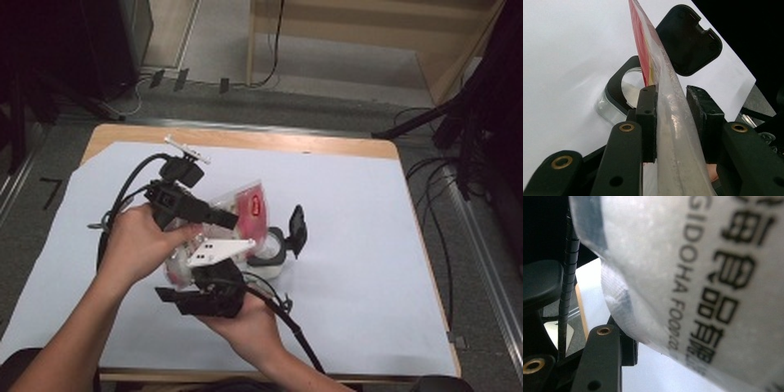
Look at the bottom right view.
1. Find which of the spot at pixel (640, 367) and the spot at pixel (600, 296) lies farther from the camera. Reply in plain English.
It's the spot at pixel (600, 296).
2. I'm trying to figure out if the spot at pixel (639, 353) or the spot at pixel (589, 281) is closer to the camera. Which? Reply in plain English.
It looks like the spot at pixel (639, 353) is nearer.
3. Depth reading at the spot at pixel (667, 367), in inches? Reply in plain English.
About 7.8 in from the camera.
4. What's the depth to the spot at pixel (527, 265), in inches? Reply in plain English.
Depth: 9.9 in.
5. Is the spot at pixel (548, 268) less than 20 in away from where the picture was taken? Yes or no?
yes
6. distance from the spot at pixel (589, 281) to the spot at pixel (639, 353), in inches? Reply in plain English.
7.2 in or so.
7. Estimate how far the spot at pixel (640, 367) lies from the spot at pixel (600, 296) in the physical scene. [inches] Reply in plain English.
They're about 5.6 in apart.
